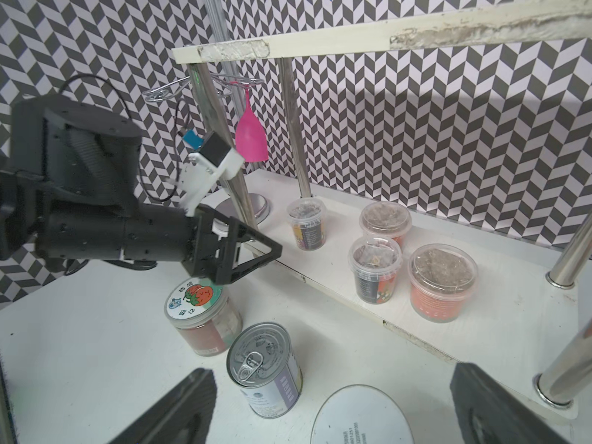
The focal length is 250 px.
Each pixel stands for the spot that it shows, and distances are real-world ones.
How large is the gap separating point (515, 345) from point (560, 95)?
0.353 m

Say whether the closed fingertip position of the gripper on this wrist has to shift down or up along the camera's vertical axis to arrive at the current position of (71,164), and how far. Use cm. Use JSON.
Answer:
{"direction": "up", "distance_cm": 9.4}

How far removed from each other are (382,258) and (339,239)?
13.9cm

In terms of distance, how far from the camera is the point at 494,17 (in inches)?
4.72

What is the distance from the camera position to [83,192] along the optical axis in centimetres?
21.3

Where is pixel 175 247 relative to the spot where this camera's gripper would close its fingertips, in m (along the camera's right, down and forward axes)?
(-0.138, -0.029, 0.179)

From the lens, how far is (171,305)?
346 mm

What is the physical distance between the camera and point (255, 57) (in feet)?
0.808

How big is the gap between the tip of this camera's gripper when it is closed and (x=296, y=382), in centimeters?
23.6

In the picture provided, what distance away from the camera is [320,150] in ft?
2.278

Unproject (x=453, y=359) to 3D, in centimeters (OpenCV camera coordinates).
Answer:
(18.0, 14.6, 26.2)

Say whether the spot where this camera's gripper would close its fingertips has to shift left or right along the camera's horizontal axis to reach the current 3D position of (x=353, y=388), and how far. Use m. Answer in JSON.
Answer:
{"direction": "right", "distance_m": 0.040}

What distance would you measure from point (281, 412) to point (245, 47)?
374 mm

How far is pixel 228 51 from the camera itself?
26.8 centimetres

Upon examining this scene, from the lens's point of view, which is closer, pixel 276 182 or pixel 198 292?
pixel 198 292

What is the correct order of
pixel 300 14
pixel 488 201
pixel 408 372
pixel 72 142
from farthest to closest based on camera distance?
pixel 300 14 > pixel 488 201 > pixel 408 372 > pixel 72 142

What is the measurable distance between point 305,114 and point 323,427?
0.641 meters

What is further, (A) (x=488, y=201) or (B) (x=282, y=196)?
(B) (x=282, y=196)

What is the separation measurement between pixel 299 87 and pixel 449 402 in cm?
66.8

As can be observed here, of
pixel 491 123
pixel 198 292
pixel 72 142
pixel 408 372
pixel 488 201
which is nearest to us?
pixel 72 142

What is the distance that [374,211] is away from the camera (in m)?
0.384

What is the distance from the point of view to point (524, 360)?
236 mm

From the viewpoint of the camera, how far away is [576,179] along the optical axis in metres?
0.356

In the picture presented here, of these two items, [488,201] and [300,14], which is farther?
[300,14]

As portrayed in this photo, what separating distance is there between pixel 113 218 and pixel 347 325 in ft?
1.038

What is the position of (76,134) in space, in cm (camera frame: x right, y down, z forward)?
(-15.5, -5.8, 19.4)

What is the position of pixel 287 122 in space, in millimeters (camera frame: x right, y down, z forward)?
(-12, -185, 507)
